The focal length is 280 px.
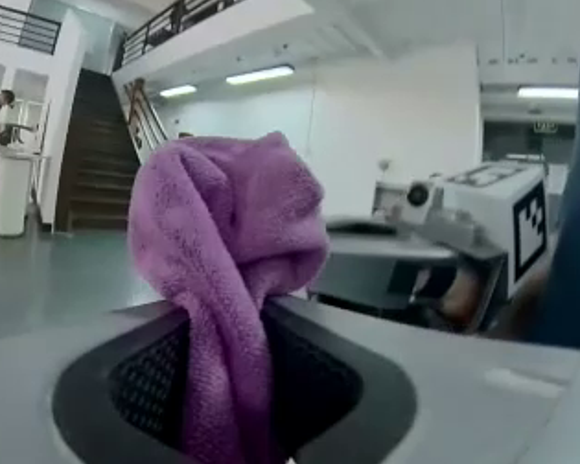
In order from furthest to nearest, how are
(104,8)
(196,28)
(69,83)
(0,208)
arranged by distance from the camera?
(104,8) > (196,28) > (69,83) > (0,208)

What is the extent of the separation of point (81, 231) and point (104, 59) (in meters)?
6.217

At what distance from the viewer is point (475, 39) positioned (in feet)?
7.518

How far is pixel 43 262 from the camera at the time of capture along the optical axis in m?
1.634

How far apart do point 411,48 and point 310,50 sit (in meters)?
1.250

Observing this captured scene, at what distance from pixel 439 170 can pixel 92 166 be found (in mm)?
4213

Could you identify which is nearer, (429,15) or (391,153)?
(429,15)

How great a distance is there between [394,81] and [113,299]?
3.357m

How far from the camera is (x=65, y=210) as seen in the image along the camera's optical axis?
88.16 inches

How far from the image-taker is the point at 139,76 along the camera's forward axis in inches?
155.63

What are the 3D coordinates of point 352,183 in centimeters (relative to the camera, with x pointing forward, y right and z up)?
(324.8, 73.7, 54.7)

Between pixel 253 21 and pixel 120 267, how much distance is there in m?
2.696

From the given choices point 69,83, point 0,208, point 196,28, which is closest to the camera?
point 0,208

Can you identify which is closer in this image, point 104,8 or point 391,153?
point 391,153

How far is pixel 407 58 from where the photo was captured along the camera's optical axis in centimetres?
267.3

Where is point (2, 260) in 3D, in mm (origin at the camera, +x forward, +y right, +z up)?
(1399, -1993, -349)

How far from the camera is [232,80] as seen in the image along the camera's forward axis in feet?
11.587

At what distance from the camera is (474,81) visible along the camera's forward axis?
7.835 ft

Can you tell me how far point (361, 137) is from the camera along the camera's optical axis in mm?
3125

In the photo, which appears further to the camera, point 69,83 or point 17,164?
point 69,83

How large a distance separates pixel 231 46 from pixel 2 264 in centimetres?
312.3

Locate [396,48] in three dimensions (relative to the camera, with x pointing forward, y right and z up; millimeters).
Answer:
(2717, 1320, 1994)

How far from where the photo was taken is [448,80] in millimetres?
2509
